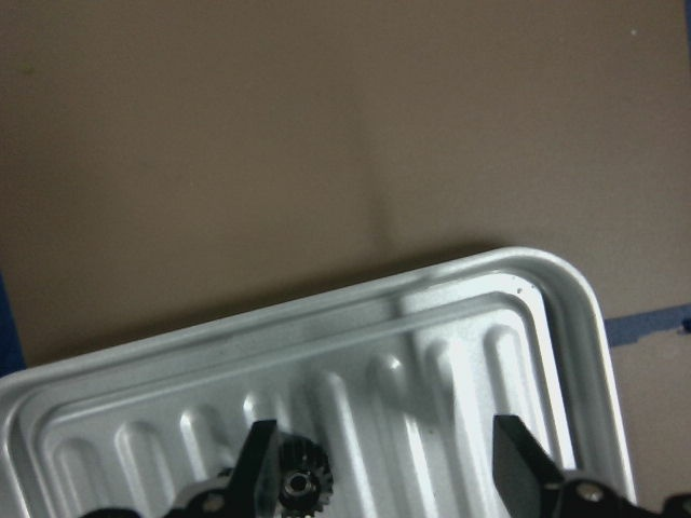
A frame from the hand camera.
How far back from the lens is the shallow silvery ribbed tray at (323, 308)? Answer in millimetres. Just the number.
157
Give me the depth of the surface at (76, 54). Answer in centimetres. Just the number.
15.1
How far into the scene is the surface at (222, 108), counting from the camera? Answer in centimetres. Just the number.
15.6
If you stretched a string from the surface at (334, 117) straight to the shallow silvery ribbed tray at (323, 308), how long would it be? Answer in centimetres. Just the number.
6.1
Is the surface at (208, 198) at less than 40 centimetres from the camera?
Yes.
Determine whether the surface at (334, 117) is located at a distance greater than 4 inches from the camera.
Yes.
